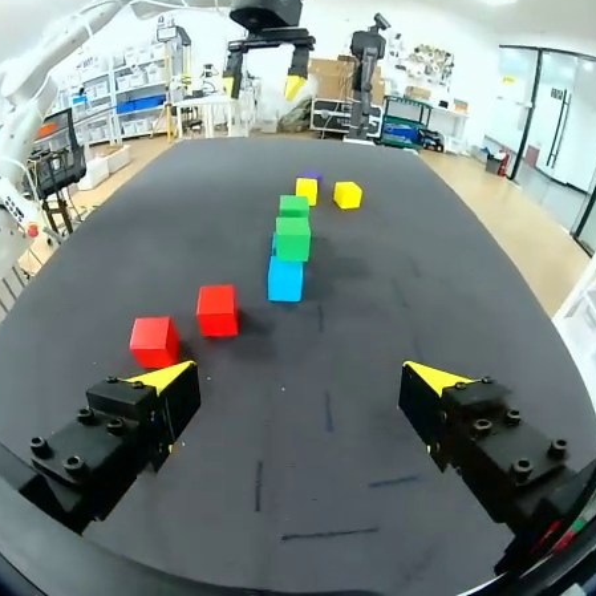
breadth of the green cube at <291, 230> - 0.030 metres
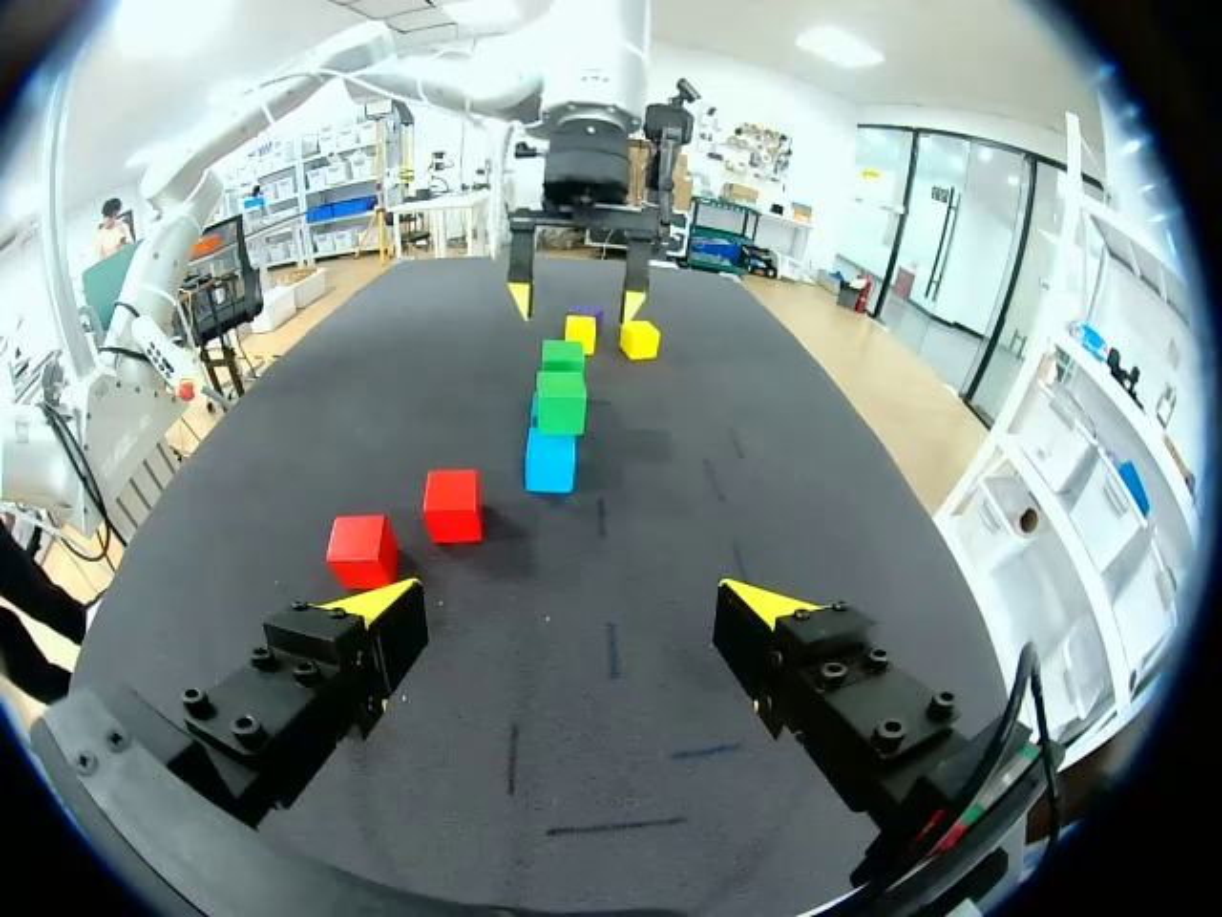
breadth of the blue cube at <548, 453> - 0.030 metres
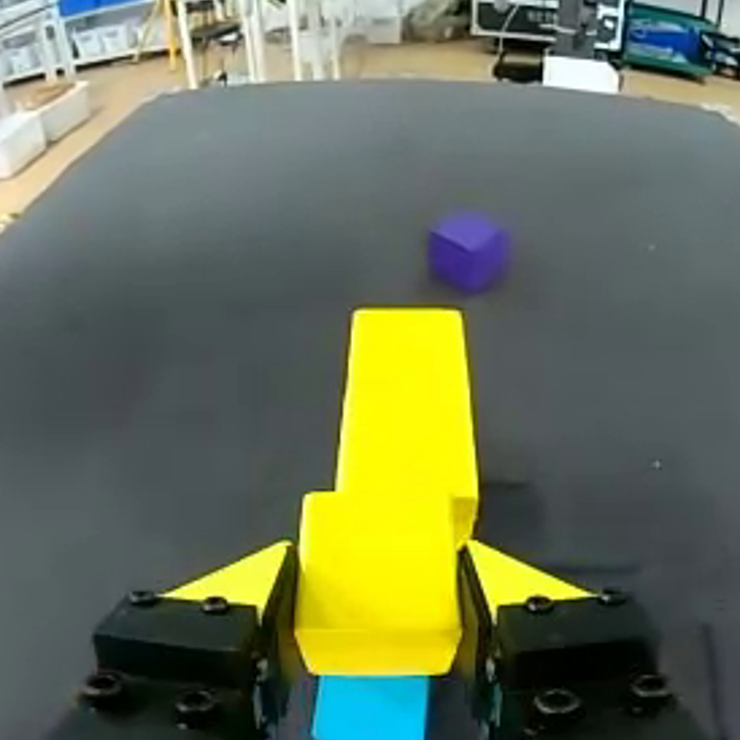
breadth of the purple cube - 0.043 metres
